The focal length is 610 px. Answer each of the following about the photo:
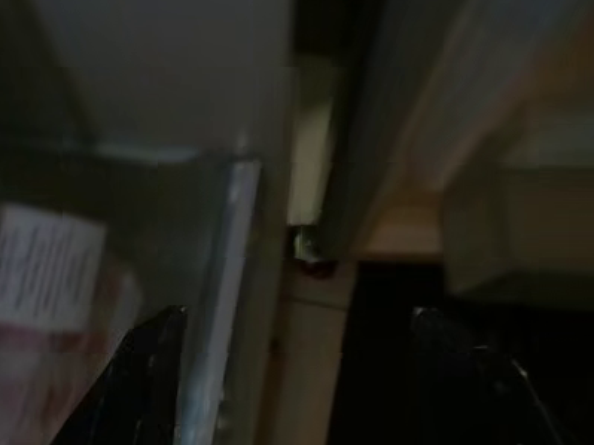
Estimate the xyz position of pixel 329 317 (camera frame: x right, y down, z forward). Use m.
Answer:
(0.041, 0.121, 0.774)

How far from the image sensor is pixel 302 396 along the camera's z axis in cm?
76.3

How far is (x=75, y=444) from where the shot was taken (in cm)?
7.1

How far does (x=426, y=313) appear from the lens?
0.105 meters

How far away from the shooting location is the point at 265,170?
347mm

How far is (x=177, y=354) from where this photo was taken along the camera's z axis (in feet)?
0.319

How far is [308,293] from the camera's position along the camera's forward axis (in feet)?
2.553

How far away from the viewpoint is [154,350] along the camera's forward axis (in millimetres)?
88

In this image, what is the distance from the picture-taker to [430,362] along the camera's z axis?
9.6 cm

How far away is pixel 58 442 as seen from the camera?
0.073 meters
